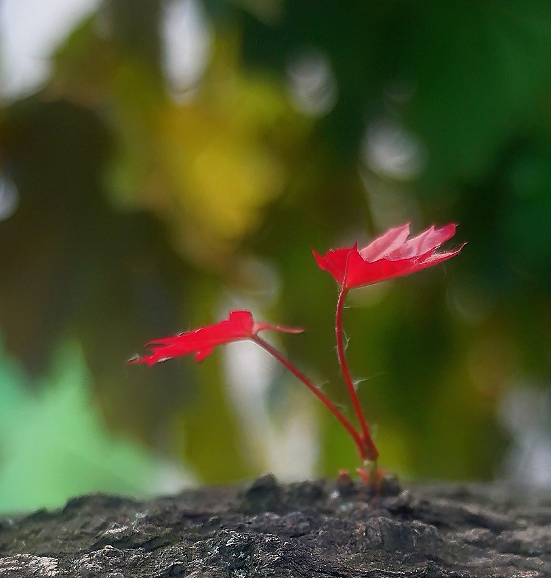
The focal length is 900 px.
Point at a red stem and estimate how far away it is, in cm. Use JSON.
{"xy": [350, 383], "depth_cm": 13.5}
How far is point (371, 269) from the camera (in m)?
0.123
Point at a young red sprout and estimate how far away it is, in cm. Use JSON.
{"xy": [348, 277], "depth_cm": 12.4}
